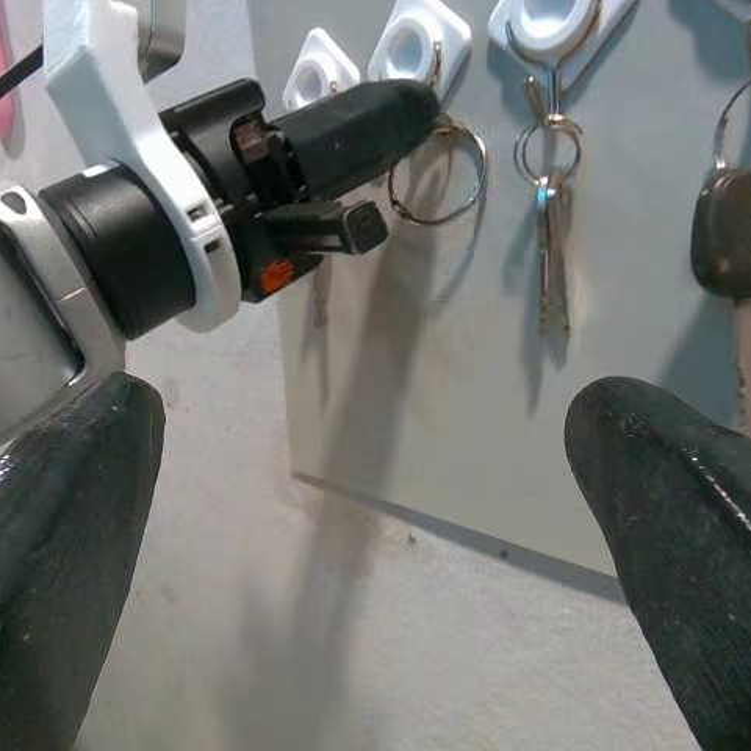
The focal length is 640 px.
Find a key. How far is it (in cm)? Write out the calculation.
Location: (551, 194)
Opposite edges: (552, 172), (554, 305)
Apparent span = sqrt((554 - 552)^2 + (305 - 172)^2) = 133 px
Physical span ≈ 4.4 cm
Depth = focal length * physical span / apparent span = 640 * 4.4 / 133 = 21.2 cm
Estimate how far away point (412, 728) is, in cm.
33.3
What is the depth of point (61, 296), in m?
0.156
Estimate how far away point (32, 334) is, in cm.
15.4
